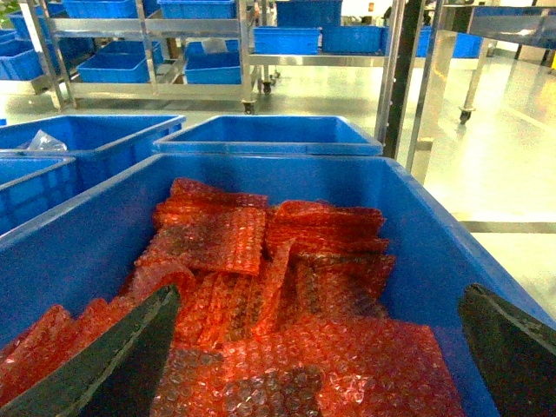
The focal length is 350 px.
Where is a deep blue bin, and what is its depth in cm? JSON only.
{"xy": [314, 135], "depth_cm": 94.3}
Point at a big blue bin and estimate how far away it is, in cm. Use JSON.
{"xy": [74, 238], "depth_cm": 30.9}
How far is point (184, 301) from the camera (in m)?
0.31
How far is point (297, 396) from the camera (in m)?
0.22
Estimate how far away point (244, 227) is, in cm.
42.1
